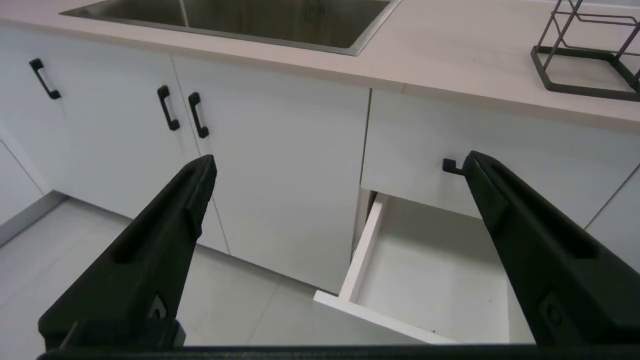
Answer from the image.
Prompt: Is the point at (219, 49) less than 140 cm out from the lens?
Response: yes

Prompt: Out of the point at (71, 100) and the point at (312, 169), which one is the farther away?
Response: point at (71, 100)

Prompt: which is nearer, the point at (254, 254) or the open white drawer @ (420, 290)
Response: open white drawer @ (420, 290)

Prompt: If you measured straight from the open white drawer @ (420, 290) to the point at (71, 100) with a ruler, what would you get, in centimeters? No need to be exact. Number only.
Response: 94

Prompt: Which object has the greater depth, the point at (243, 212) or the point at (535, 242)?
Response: point at (243, 212)

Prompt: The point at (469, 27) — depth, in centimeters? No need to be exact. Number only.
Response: 68

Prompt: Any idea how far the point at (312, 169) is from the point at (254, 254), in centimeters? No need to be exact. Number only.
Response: 40

